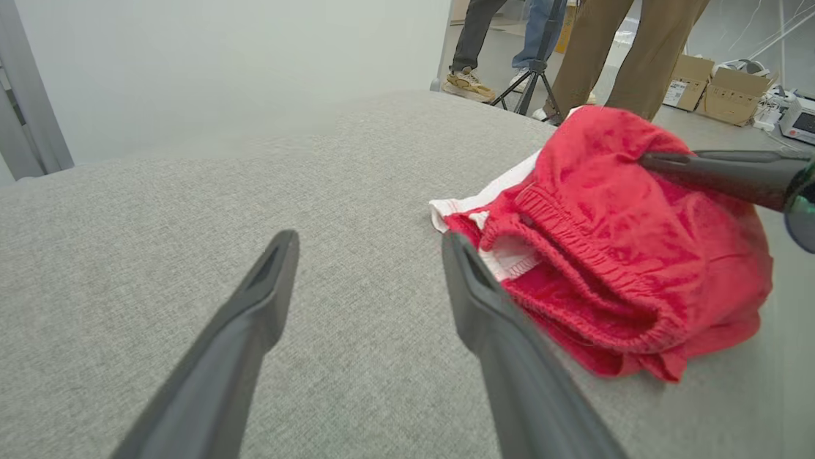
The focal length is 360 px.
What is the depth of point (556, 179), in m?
0.218
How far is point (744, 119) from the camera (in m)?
2.196
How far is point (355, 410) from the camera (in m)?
0.139
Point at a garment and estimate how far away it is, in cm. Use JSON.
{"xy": [614, 263], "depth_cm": 18.3}
